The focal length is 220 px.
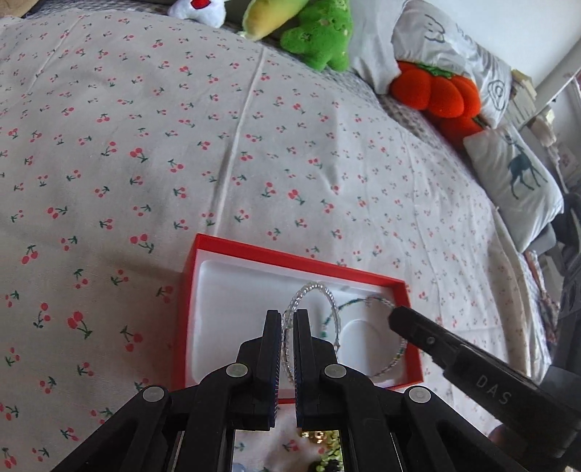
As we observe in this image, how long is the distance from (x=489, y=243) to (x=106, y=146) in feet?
2.290

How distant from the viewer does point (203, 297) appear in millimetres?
150

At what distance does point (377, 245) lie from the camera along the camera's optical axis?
0.992ft

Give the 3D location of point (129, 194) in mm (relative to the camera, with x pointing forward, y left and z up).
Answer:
(187, 132, 41)

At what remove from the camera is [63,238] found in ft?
0.465

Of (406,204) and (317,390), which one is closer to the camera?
(317,390)

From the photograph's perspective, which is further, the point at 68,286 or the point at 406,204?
the point at 406,204

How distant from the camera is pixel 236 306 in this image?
6.36 inches

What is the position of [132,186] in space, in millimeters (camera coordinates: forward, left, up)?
(190, 132, 48)

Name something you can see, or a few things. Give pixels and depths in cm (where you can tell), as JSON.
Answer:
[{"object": "red box", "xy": [291, 257], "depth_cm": 17.7}, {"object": "clear beaded bracelet", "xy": [315, 286]}, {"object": "orange plush pumpkin", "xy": [436, 91], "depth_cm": 60.5}]

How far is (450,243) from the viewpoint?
1.364 feet

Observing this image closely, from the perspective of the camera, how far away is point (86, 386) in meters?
0.109

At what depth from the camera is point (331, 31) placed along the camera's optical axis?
0.416 metres

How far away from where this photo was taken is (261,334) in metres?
0.162

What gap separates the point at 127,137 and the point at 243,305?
0.638 ft

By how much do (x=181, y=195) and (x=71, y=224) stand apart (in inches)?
3.84

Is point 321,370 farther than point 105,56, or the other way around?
point 105,56

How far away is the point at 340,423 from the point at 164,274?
6.21 inches
